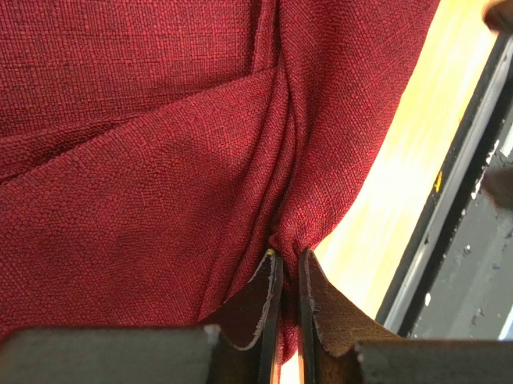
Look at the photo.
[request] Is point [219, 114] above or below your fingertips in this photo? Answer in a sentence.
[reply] In the photo, point [219, 114] is above the fingertips.
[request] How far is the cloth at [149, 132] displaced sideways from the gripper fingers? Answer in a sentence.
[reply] I'd say 4.2 centimeters to the left.
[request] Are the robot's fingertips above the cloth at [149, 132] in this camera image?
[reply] No.
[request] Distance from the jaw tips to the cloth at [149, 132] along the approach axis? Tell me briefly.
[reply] Roughly 0.9 centimeters.
